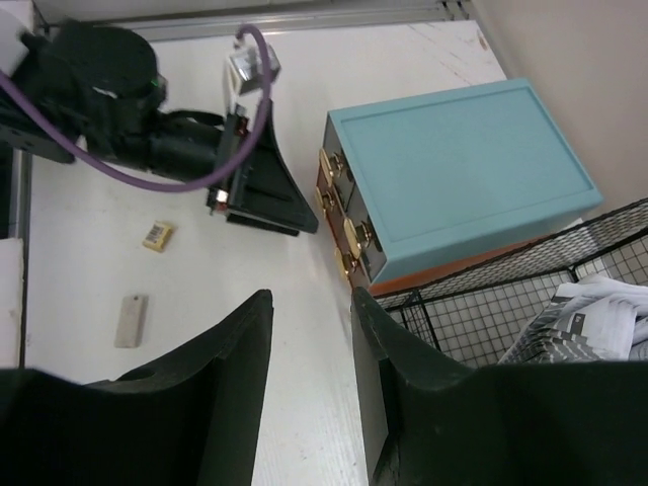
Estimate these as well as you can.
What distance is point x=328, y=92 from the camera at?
0.586 m
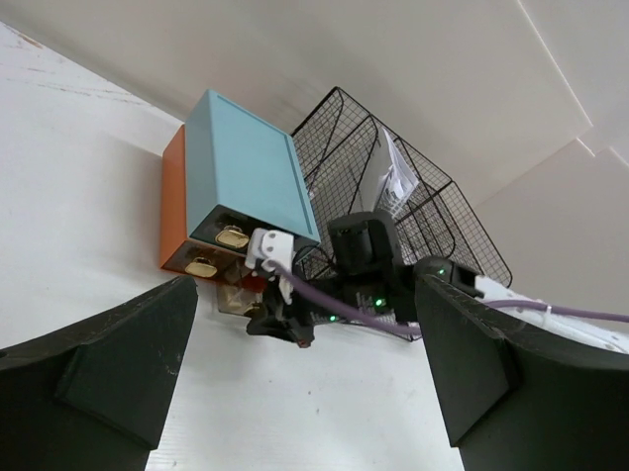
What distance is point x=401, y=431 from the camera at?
0.646 m
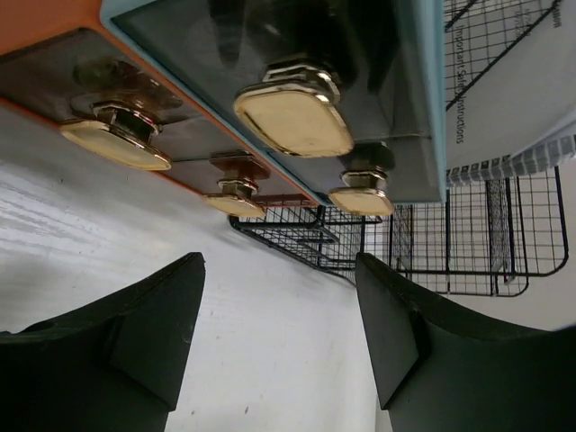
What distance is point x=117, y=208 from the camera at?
0.176 m
